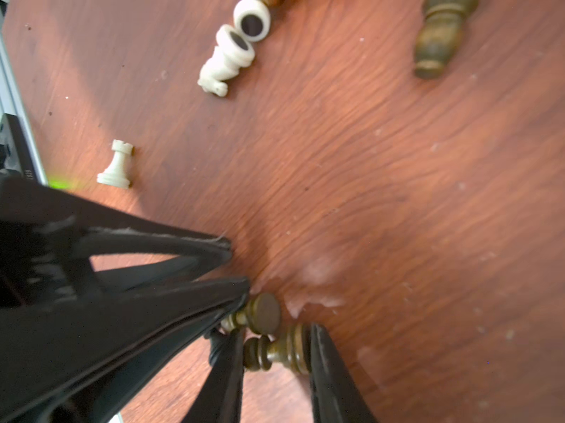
**I'd like the distance from the camera to the point at (x=547, y=101). Answer in mm.**
Around 62 mm.

**I'd like the distance from the camera to the point at (x=124, y=68). Answer in mm.**
Around 148 mm.

**I'd like the distance from the camera to the point at (x=495, y=169). Answer in mm.**
Around 67 mm.

